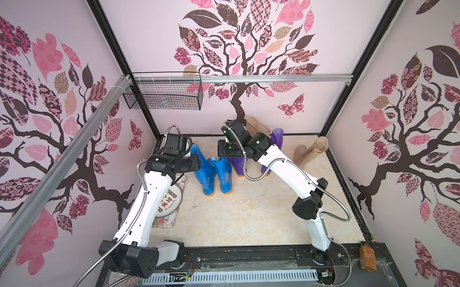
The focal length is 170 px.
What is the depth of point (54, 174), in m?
0.514
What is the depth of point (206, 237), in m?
0.811
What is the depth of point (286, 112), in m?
1.158
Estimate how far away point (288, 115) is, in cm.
118.4
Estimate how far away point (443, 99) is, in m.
0.559
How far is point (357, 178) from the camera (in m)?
0.963
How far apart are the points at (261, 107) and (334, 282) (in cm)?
95.0
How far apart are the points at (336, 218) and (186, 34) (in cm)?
93.4
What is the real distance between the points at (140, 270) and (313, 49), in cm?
107.9
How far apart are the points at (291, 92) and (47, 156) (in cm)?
110.8
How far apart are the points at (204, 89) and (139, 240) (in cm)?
83.2
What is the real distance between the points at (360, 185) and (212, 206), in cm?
79.8
